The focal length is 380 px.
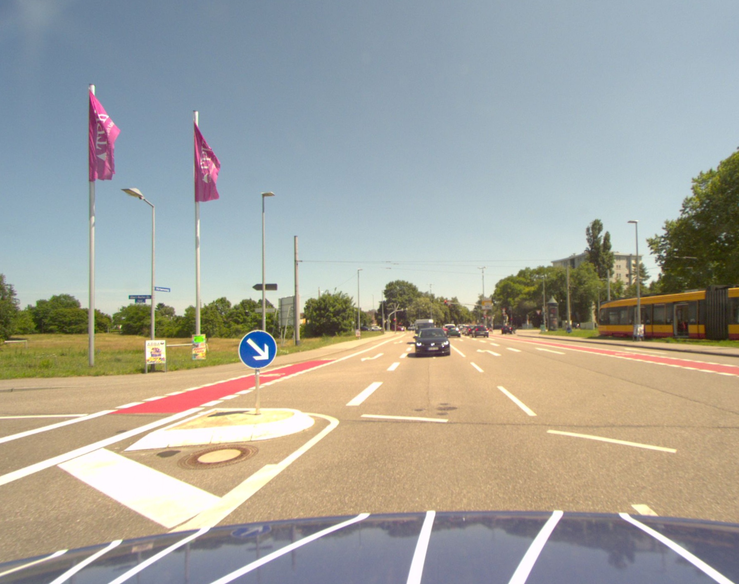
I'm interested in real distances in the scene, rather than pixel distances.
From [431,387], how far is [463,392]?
1121 mm

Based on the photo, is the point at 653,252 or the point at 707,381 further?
the point at 653,252

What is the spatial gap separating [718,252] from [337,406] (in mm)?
40047

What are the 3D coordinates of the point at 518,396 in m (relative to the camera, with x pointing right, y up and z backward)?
(3.37, -2.34, -7.85)

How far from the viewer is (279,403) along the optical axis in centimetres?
863

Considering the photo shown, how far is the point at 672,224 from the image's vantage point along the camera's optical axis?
3553cm

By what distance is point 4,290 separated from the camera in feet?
176

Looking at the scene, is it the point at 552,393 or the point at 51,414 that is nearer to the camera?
the point at 552,393

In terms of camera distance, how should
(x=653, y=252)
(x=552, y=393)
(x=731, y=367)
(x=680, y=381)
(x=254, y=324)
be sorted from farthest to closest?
(x=254, y=324), (x=653, y=252), (x=731, y=367), (x=680, y=381), (x=552, y=393)

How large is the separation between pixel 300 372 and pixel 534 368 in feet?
28.6

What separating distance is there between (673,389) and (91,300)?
841 inches

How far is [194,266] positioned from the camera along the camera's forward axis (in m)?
19.9

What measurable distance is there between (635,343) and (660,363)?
504 inches

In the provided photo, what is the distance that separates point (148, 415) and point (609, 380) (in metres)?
10.7

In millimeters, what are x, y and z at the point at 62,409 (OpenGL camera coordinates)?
(-6556, -2640, -9297)

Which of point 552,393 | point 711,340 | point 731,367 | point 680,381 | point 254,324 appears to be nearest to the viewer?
point 552,393

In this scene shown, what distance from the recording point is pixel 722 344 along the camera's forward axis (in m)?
17.0

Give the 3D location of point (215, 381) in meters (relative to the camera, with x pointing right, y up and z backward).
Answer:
(-4.97, -3.04, -13.34)

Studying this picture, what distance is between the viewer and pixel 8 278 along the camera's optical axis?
53.6 metres

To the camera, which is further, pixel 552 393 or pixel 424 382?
pixel 424 382

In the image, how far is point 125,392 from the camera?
11.7 metres

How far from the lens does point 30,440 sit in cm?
677

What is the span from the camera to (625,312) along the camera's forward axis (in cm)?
3102
